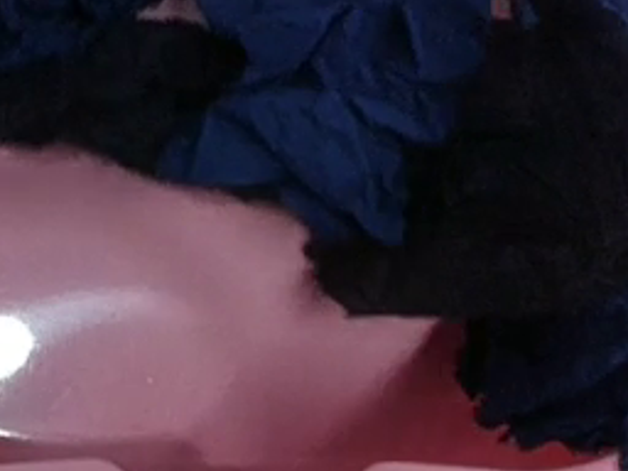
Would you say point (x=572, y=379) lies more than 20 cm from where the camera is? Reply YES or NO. NO
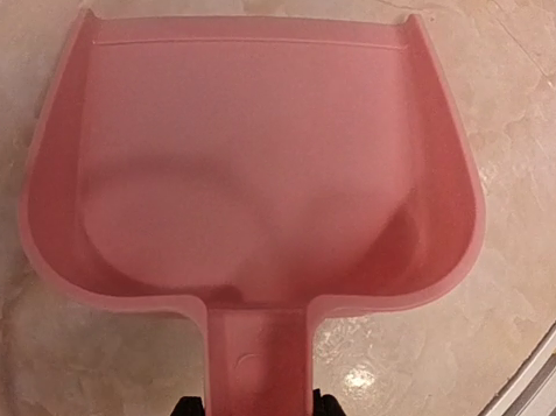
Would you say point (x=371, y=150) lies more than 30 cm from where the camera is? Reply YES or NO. NO
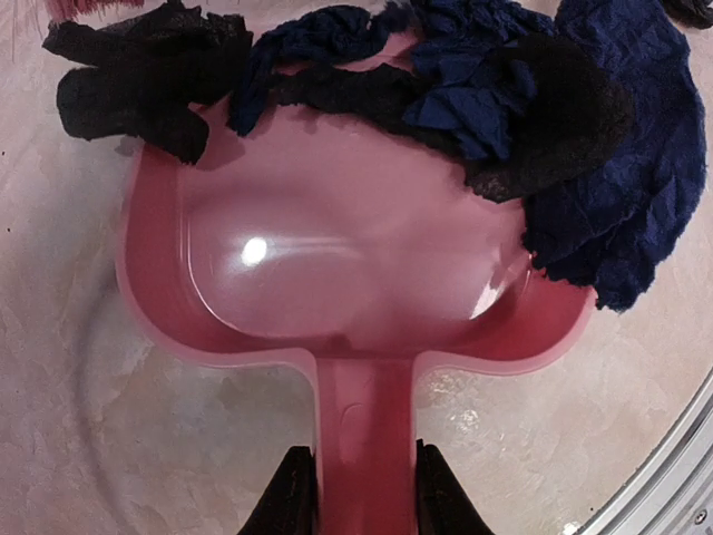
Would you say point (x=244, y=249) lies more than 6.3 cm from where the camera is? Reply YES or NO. YES
